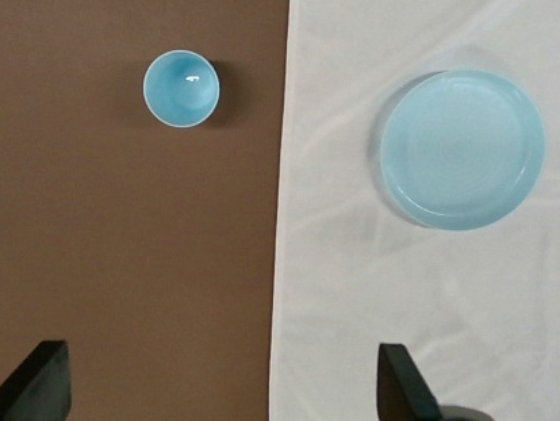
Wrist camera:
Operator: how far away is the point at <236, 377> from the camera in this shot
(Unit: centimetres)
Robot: 68.6cm
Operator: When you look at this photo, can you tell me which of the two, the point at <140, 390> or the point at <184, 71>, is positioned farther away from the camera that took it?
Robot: the point at <140, 390>
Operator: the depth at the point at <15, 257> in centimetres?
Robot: 64.2cm
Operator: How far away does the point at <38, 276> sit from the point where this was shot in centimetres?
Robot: 64.9cm
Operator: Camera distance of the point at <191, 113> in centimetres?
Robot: 59.2cm
